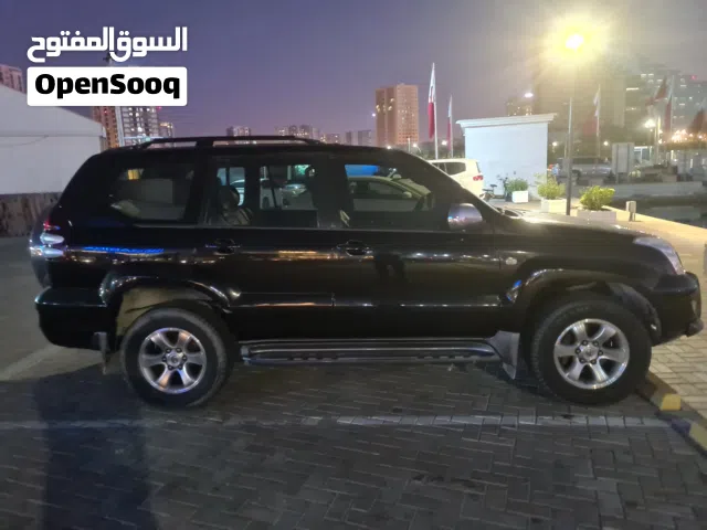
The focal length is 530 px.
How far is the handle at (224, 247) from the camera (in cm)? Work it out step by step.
Opposite edges: (205, 246), (238, 246)
True span ~ 21.2 cm
Span in the image = 238 - 205 = 33 px
Distance = focal length * true span / span in the image = 530 * 21.2 / 33 = 340.5 cm
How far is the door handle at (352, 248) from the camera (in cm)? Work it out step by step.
Opposite edges: (337, 249), (371, 249)
True span ~ 21.7 cm
Span in the image = 371 - 337 = 34 px
Distance = focal length * true span / span in the image = 530 * 21.7 / 34 = 338.3 cm
